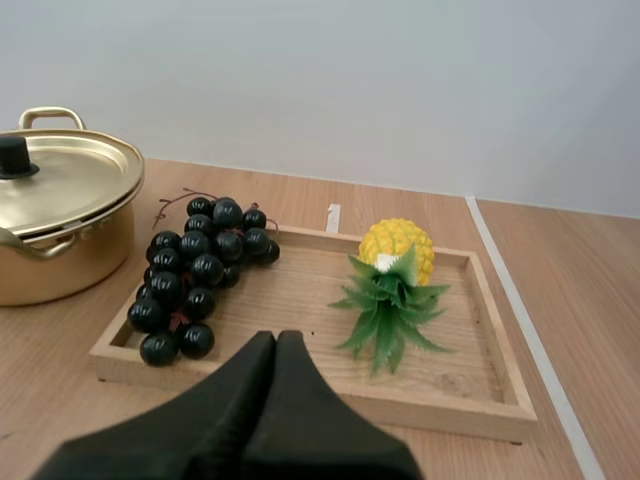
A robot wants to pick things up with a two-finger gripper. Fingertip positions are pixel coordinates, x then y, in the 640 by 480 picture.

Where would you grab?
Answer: [[327, 282], [452, 281]]

